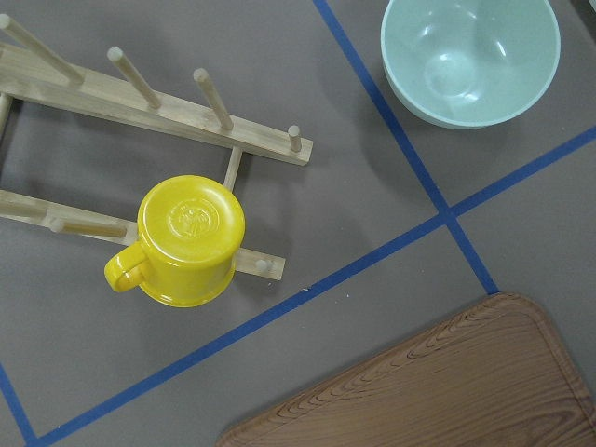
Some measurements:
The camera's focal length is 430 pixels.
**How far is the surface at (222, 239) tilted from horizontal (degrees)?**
26°.

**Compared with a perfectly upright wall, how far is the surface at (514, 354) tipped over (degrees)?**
90°.

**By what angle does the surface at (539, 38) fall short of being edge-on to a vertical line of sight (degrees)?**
31°.

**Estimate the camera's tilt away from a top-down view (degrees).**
5°.

